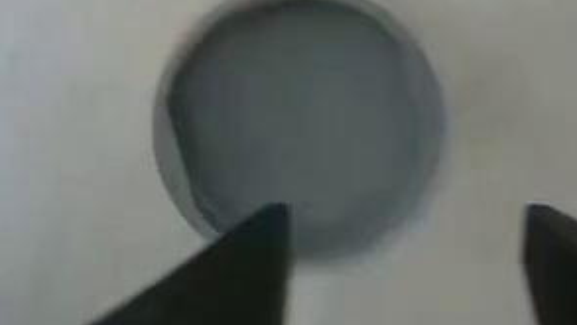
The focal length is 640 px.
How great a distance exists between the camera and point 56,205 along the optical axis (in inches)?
8.53

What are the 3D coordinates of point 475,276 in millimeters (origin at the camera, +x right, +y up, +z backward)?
(65, -40, -220)

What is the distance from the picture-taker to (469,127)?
204 millimetres

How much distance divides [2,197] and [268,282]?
0.511 ft

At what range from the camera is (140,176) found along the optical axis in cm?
21.3

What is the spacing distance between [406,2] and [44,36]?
11.2 centimetres

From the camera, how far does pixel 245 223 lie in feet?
0.322

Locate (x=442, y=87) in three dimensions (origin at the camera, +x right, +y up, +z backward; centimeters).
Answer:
(5.0, 2.4, -20.1)

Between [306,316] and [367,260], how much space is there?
0.029m

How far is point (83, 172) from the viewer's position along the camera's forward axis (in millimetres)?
213

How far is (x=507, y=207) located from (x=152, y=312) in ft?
0.548

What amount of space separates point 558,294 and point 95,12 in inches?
6.28

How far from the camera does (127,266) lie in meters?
0.222

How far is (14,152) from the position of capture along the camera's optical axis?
0.212 meters

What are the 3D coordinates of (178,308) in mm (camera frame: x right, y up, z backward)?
(-12, -15, -71)

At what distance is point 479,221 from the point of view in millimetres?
214

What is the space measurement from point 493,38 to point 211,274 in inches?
5.81

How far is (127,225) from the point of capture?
0.218 meters
